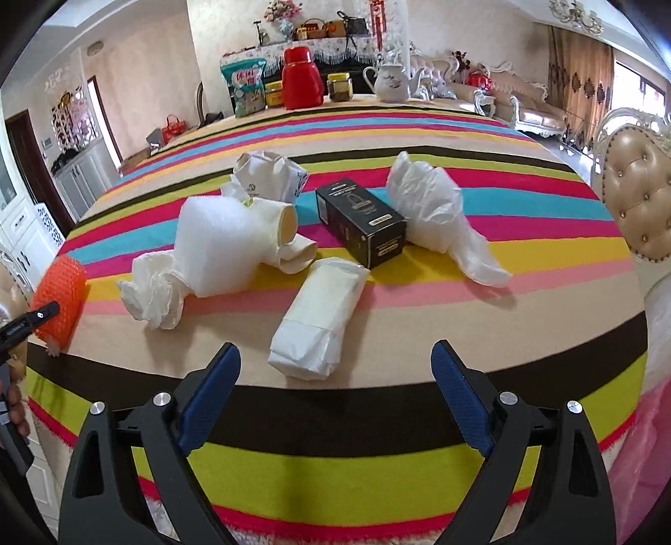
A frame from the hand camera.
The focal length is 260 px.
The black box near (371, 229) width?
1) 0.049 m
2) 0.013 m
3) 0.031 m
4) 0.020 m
1

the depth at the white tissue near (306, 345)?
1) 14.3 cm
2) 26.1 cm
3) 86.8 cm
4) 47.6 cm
1

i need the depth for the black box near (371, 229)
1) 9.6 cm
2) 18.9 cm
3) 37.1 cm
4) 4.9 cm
2

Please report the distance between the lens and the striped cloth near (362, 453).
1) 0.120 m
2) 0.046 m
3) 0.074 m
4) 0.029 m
1

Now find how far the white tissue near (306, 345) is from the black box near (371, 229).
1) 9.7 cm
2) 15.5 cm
1

